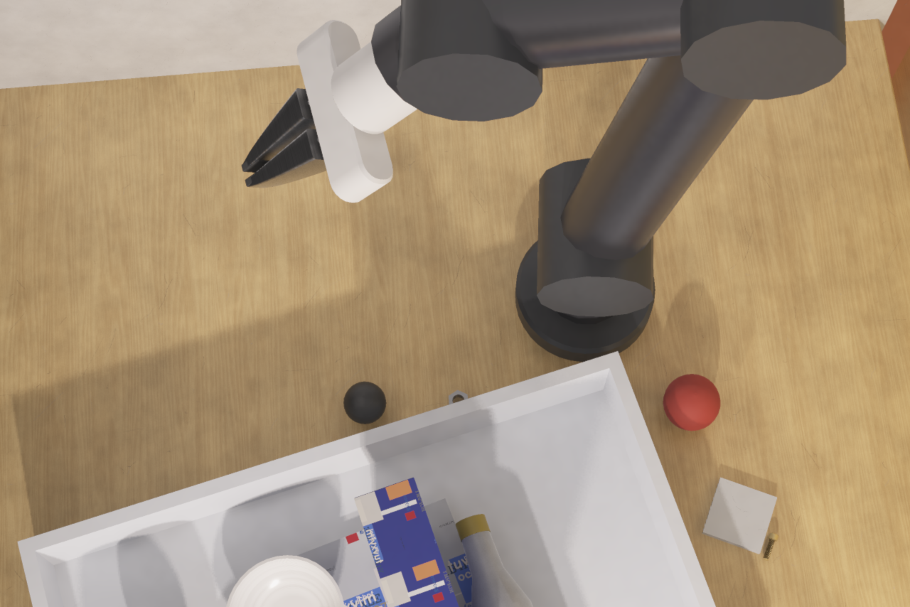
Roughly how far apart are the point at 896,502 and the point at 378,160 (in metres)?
0.659

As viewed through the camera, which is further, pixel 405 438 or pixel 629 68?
pixel 629 68

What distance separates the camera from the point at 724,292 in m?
1.651

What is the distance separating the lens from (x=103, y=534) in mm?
1509

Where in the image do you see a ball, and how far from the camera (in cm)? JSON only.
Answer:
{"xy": [365, 402], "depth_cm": 156.8}

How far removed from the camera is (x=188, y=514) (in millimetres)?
1541

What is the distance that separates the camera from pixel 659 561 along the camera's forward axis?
1552mm

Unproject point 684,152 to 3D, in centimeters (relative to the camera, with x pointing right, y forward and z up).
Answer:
(17.7, 121.9, 11.6)

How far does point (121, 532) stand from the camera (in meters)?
1.524

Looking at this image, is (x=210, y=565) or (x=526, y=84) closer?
(x=526, y=84)

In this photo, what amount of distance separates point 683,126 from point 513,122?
1.814 feet

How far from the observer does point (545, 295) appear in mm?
1477

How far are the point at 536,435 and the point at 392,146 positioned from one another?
35.5 centimetres

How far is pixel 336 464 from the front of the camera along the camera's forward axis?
5.078 ft

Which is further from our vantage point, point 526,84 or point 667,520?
point 667,520

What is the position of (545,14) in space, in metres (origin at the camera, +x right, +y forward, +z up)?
(0.064, 1.116, 0.203)

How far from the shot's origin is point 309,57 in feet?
4.287

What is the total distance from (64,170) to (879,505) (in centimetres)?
91.7
